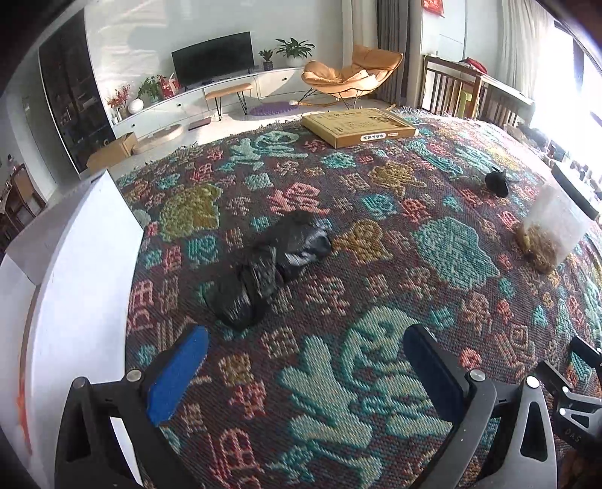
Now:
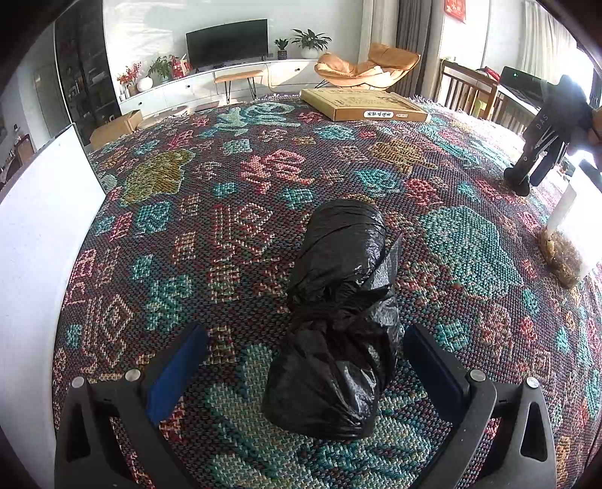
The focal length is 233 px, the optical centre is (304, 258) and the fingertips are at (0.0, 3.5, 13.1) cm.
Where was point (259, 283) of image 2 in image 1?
[305, 294]
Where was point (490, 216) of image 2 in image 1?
[471, 222]
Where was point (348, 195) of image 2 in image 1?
[357, 221]
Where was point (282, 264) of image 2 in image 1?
[319, 280]
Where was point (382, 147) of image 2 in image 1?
[379, 171]
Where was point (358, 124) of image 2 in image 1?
[356, 149]
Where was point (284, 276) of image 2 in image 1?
[322, 288]
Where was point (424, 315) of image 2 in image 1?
[420, 305]
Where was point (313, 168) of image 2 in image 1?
[327, 199]
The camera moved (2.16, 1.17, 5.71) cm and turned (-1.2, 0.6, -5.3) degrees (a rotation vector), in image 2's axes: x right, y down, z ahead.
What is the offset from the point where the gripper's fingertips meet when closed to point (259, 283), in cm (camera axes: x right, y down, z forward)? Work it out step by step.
Same point in image 1: (305, 294)
Lens distortion: small
With the camera's turn undone = (305, 294) rotated by (1.2, -0.6, 5.3) degrees = (299, 289)
Parallax in x = 299 - 259 = 40 px
Pixels from centre = 299 - 304 = -5 px
Depth = (focal length * move right - pixels from centre * move ahead) / parallax = (233 * 2.16 - (-5) * 5.71) / 40 = (503.28 - (-28.55)) / 40 = 531.83 / 40 = 13.3 cm
Right of the camera = (x - centre x) * depth / focal length = (259 - 304) * 13.3 / 233 = -2.6 cm
Down from the camera = (y - centre y) * depth / focal length = (283 - 258) * 13.3 / 233 = 1.4 cm
Offset = (right, down, depth) - fingertips = (-2.6, 1.4, 13.3) - (0.0, 3.5, 13.1) = (-2.6, -2.1, 0.2) cm
Between the fingers? no
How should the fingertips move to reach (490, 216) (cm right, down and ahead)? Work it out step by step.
Same point in image 1: (471, 222)
Lens distortion: too large to triangulate
Depth ~ 17.0 cm
Right of the camera ~ 18.1 cm
Down from the camera ~ -4.1 cm
Offset = (right, down, depth) - fingertips = (18.1, -4.1, 17.0) - (0.0, 3.5, 13.1) = (18.1, -7.6, 3.9) cm
Between the fingers? no
